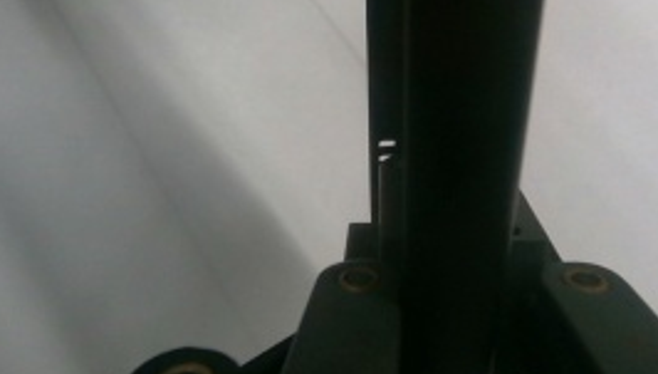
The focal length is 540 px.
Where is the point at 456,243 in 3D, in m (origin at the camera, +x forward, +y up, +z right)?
(0.064, -0.007, 0.015)

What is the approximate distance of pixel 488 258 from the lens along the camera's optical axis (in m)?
0.06

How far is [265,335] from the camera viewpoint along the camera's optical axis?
170 millimetres

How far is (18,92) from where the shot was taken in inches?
7.60

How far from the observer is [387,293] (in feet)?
0.24

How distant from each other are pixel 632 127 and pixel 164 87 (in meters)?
0.20

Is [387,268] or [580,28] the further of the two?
[580,28]

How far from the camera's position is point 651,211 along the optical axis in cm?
21.1

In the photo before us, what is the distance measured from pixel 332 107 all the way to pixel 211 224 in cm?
6.4

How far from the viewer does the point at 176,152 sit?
192mm

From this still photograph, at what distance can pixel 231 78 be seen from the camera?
209 mm

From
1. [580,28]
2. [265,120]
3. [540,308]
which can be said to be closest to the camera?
[540,308]

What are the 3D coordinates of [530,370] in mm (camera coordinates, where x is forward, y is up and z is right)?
(74, -26, 29)

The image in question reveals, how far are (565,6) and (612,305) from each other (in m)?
0.24

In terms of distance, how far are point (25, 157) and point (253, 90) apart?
0.254ft

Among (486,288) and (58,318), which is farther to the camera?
(58,318)

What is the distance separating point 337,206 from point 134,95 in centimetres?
8.3

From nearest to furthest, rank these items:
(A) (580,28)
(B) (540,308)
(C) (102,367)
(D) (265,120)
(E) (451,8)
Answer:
(E) (451,8)
(B) (540,308)
(C) (102,367)
(D) (265,120)
(A) (580,28)

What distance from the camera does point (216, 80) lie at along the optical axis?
20.7cm

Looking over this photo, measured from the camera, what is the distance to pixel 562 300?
68mm

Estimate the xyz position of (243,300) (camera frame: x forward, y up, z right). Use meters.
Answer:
(0.173, -0.035, -0.026)

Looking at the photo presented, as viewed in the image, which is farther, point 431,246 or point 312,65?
point 312,65
